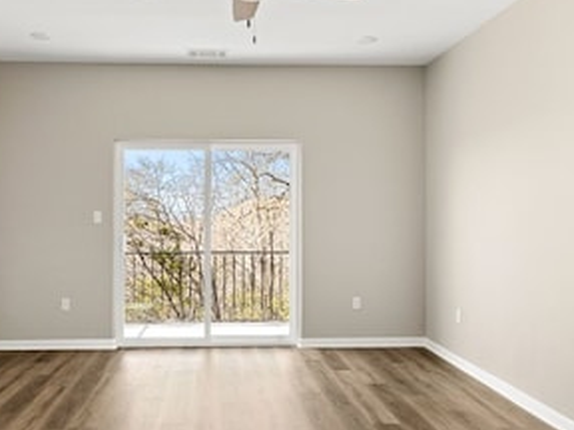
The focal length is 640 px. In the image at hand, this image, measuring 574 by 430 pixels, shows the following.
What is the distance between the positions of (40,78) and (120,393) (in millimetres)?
3247

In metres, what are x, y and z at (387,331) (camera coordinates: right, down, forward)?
(0.98, 1.17, 6.53)

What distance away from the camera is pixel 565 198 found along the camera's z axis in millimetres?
4056

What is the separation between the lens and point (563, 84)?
4080mm

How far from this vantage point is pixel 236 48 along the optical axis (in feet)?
18.6

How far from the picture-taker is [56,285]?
6020 mm

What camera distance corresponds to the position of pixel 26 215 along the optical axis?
5.99m

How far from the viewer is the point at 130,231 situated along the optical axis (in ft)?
20.3

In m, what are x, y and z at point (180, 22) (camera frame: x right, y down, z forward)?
(-0.83, -1.47, 4.85)

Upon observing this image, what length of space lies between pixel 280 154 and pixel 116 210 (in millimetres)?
1717

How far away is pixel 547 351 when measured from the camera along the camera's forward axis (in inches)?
166

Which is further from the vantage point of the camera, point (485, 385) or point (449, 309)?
point (449, 309)

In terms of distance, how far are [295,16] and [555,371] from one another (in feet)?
9.78

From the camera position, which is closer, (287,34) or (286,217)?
(287,34)

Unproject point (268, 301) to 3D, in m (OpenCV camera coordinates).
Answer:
(-0.21, 0.88, 6.48)

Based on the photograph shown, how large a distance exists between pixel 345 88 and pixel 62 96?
2786 mm

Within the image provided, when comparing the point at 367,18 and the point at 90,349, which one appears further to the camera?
the point at 90,349

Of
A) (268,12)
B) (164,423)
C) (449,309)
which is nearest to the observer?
(164,423)

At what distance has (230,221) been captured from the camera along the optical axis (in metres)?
6.39

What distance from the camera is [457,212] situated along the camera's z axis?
5791 millimetres

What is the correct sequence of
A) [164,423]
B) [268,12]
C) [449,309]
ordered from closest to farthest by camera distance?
1. [164,423]
2. [268,12]
3. [449,309]

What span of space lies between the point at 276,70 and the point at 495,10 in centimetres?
225

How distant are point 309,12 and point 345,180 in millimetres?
2130
